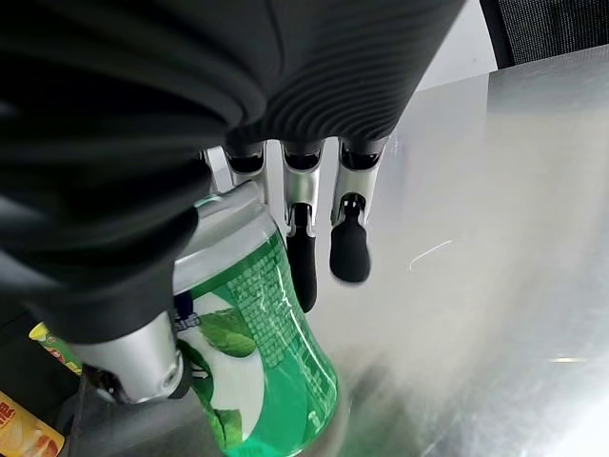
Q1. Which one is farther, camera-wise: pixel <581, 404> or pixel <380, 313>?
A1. pixel <380, 313>

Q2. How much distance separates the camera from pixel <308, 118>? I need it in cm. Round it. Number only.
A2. 9

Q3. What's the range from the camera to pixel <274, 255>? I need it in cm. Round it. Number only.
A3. 10

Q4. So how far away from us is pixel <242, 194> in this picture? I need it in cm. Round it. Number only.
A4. 10

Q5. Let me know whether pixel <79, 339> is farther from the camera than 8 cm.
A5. no

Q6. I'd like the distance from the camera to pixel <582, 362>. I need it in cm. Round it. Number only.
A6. 11

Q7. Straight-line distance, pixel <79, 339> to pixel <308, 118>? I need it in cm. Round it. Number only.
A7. 8

